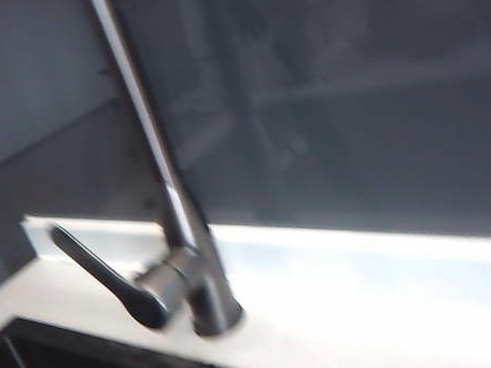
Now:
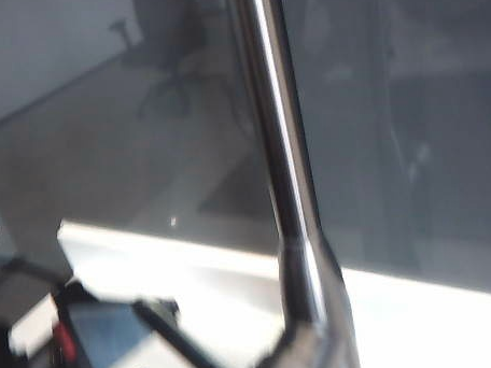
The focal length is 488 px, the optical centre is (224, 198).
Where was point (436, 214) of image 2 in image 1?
[274, 169]
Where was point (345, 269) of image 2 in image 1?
[228, 223]
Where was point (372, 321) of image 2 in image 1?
[248, 259]
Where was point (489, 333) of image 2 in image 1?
[317, 253]
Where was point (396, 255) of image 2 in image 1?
[258, 206]
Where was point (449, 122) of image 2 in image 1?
[265, 101]
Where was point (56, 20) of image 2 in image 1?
[8, 50]
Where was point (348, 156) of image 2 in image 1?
[212, 133]
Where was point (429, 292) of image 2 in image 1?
[280, 230]
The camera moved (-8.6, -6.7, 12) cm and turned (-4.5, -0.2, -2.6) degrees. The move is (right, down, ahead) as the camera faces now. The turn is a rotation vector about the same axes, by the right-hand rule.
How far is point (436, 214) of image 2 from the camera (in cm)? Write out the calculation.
Same point in image 1: (274, 169)
Lens distortion: small
Corrected for the turn = (274, 169) rotated by (4.5, 0.2, 2.6) degrees = (278, 133)
Disparity in x = 278 - 436 = -158 px
Pixels from centre = 278 - 224 = 54 px
Depth = (focal length · move right - pixels from centre · move ahead) / disparity = (488 · (-8.6) - 54 · 12) / (-158) = (-4196.8 - 648) / (-158) = -4844.8 / (-158) = 30.7 cm
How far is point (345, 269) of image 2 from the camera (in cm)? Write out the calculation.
Same point in image 1: (228, 223)
Lens distortion: small
Corrected for the turn = (228, 223) rotated by (4.5, 0.2, 2.6) degrees = (229, 185)
Disparity in x = 229 - 345 = -116 px
Pixels from centre = 229 - 224 = 5 px
Depth = (focal length · move right - pixels from centre · move ahead) / disparity = (488 · (-8.6) - 5 · 12) / (-116) = (-4196.8 - 60) / (-116) = -4256.8 / (-116) = 36.7 cm
